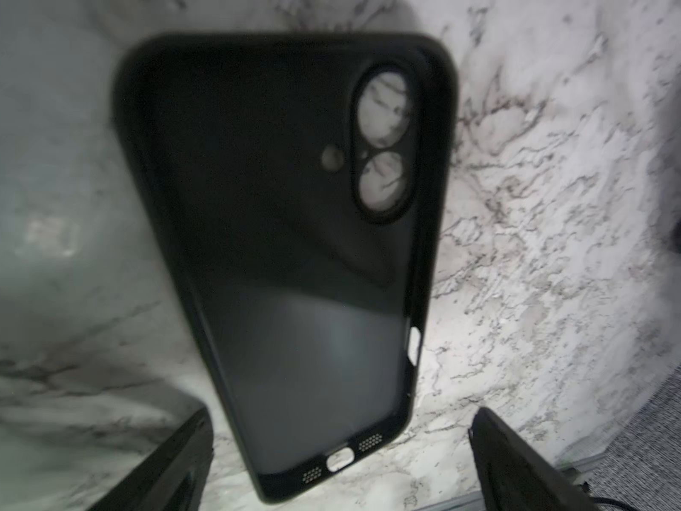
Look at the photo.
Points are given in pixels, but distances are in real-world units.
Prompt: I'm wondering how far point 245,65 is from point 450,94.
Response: About 5.4 cm apart.

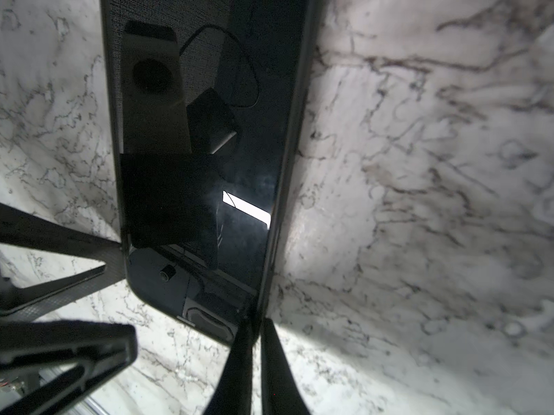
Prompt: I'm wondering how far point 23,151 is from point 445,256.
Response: About 21.7 cm apart.

